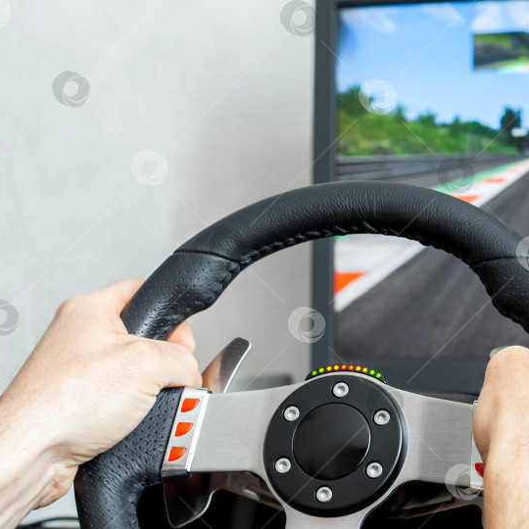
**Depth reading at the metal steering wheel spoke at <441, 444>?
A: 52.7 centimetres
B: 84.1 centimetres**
A: 52.7 centimetres

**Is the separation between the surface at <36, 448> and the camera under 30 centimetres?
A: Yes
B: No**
B: No

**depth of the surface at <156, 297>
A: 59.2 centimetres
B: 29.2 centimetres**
A: 59.2 centimetres

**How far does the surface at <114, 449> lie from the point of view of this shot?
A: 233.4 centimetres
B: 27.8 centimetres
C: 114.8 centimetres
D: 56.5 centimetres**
D: 56.5 centimetres

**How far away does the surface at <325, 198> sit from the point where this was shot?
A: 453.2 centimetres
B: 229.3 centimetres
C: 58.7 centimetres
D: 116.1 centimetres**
C: 58.7 centimetres

